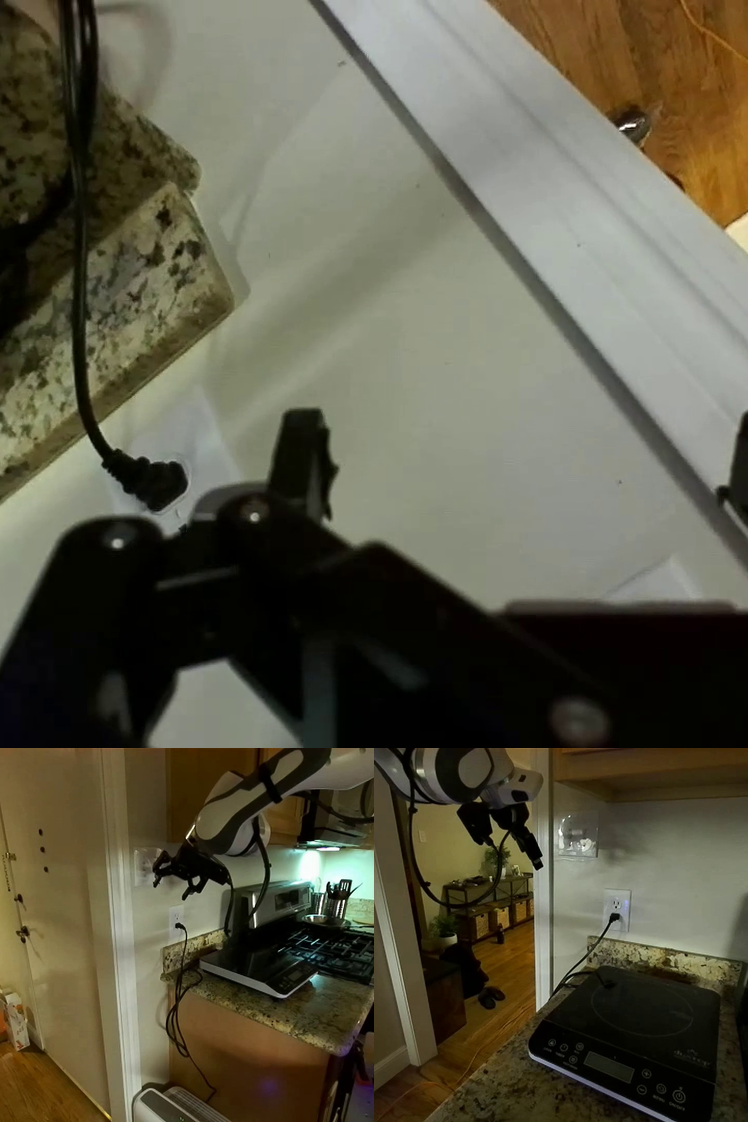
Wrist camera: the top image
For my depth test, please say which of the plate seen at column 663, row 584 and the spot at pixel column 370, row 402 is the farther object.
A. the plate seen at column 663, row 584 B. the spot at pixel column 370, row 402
B
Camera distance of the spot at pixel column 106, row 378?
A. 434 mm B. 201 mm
A
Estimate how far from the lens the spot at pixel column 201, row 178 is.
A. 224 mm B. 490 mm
B
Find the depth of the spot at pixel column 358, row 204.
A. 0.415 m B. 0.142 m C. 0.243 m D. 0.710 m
A
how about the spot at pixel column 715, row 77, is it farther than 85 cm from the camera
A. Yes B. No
A
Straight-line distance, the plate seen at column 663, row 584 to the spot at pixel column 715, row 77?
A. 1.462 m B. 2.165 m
B
